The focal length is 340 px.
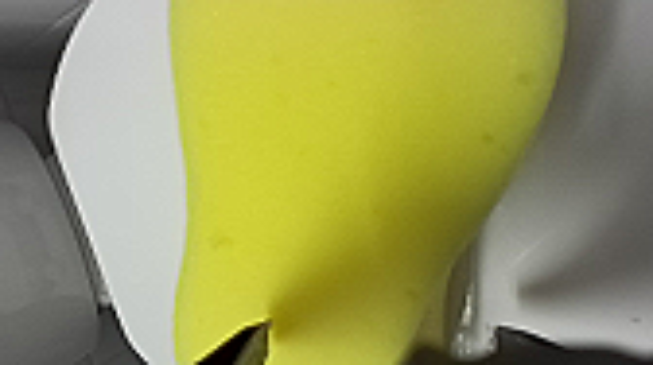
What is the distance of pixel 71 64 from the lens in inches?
10.69

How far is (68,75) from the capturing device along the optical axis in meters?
0.279

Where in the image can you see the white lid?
(118, 196)

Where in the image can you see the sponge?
(359, 176)
